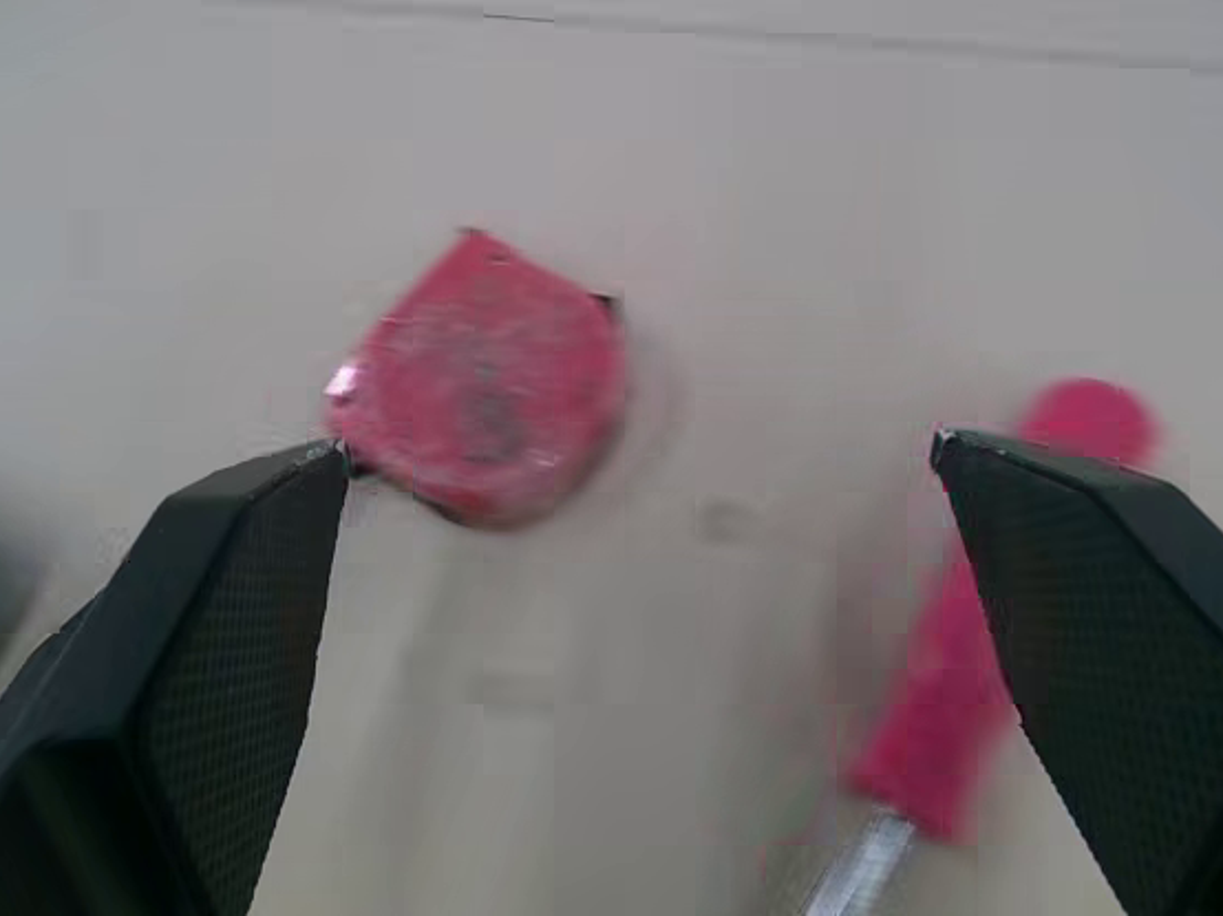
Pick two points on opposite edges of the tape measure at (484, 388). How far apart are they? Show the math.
Physical span ≈ 5.8 cm
Opposite edges: (419, 497), (554, 272)
Apparent span = √((554 − 419)² + (497 − 272)²) = 262 px
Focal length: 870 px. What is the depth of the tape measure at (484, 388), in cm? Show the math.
Distance from the camera = focal length × physical span ÷ apparent span = 870 × 5.8 ÷ 262 = 19.3 cm
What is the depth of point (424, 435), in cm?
18.2
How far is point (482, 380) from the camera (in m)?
0.185
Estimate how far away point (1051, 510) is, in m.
0.079
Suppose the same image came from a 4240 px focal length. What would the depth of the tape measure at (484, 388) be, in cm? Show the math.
Distance from the camera = focal length × physical span ÷ apparent span = 4240 × 5.8 ÷ 262 = 93.9 cm
